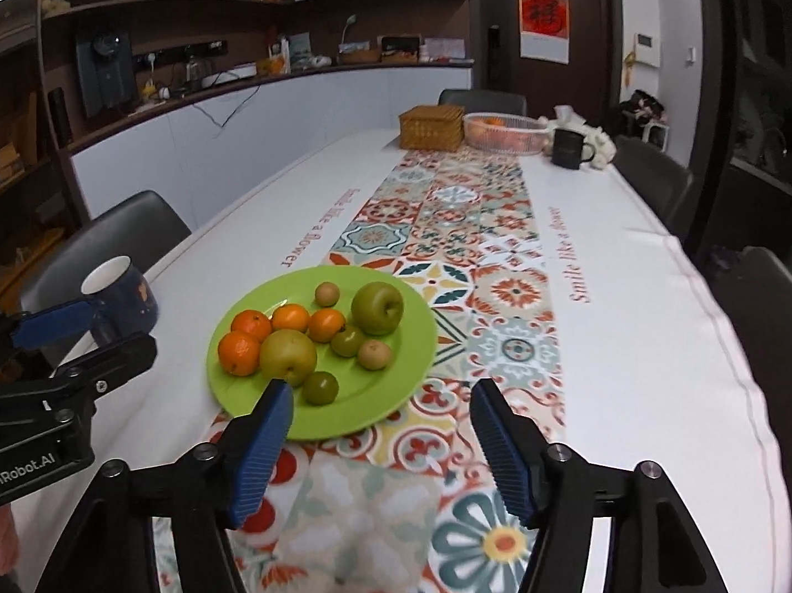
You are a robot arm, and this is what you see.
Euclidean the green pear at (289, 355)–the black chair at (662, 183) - 83.3 cm.
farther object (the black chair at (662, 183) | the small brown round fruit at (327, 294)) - The black chair.
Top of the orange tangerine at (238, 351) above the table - 5.1 cm.
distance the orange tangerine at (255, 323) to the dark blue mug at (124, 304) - 18.2 cm.
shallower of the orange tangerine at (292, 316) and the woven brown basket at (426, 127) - The orange tangerine.
